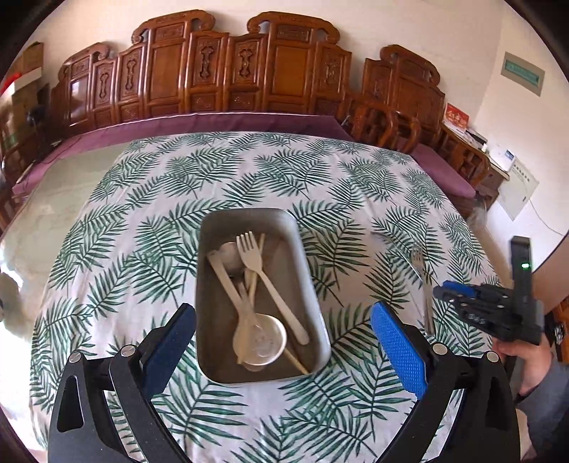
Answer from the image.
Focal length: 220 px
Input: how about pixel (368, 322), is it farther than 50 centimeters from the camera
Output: nope
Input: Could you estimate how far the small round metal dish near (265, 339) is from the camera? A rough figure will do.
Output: ~20 centimeters
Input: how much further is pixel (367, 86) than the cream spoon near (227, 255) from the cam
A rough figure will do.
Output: ~74 centimeters
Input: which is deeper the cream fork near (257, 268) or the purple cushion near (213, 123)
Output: the purple cushion
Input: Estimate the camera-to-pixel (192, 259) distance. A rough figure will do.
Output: ~29 centimeters
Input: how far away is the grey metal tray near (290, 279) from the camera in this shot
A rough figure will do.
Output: ~29 centimeters
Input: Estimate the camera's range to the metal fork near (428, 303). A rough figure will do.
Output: ~29 centimeters
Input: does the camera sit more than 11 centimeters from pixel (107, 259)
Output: yep
